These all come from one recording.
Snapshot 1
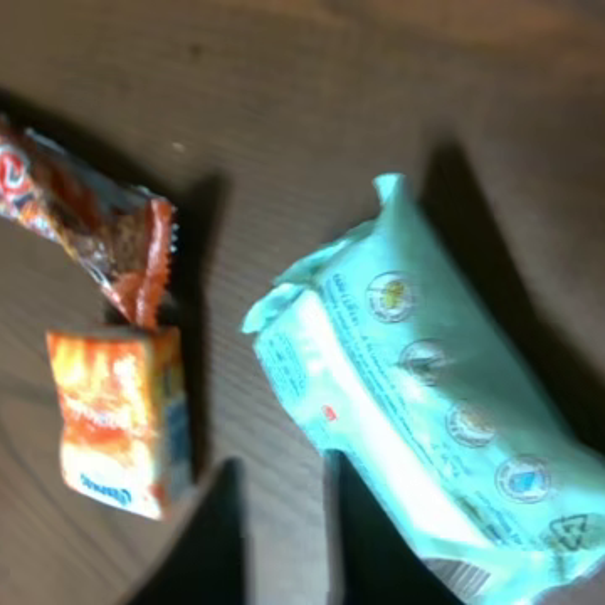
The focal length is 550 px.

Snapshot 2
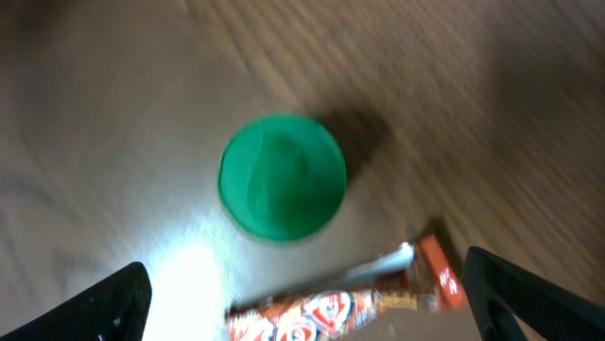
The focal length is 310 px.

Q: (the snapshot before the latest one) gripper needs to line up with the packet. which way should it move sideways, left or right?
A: left
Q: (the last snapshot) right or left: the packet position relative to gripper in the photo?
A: right
